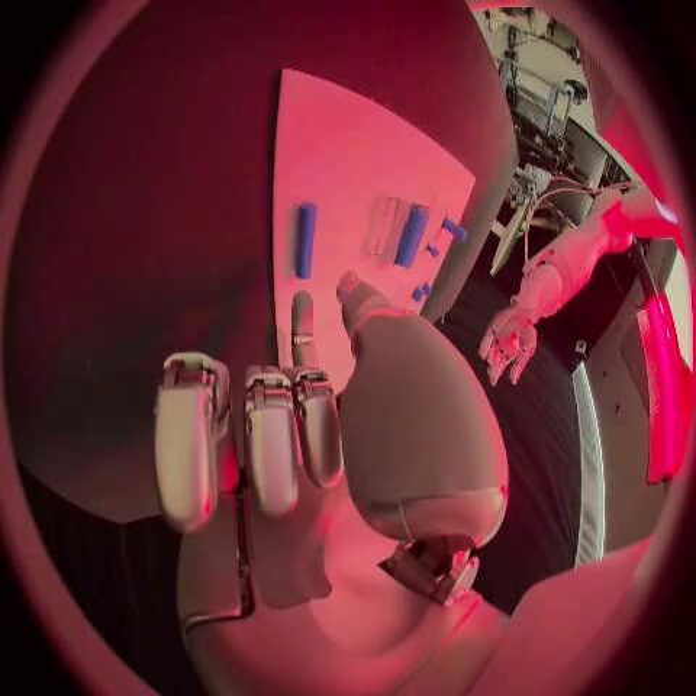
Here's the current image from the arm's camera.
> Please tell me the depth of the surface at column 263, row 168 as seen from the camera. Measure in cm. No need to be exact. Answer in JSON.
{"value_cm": 10}
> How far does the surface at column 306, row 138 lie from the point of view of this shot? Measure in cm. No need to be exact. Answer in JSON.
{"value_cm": 10}
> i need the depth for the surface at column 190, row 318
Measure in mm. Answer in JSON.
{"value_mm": 122}
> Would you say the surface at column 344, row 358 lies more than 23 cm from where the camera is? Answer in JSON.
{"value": true}
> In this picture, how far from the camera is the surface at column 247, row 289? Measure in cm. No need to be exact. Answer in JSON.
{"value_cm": 14}
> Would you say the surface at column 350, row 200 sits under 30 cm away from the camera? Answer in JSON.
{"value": true}
